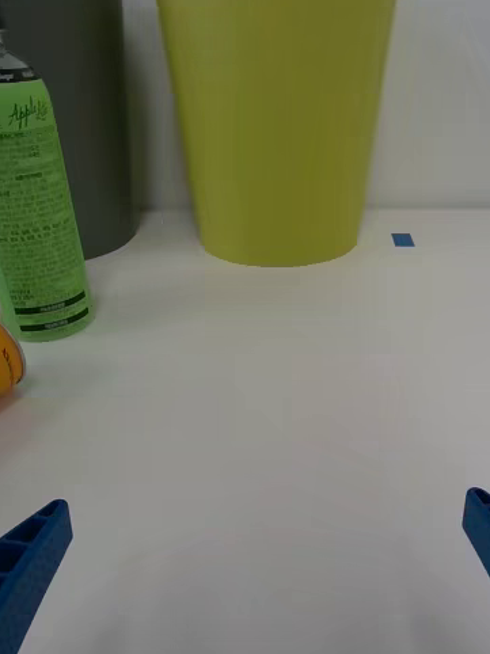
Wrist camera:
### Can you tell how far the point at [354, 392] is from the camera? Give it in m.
Roughly 0.312 meters.

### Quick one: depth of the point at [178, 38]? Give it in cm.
It's about 41.5 centimeters away.

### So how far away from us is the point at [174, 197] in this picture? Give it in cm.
Estimated at 63.2 centimeters.

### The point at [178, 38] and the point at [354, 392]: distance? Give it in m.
The distance is about 0.300 meters.

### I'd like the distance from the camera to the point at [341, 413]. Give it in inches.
Close to 11.6 inches.

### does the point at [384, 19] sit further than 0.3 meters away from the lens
yes

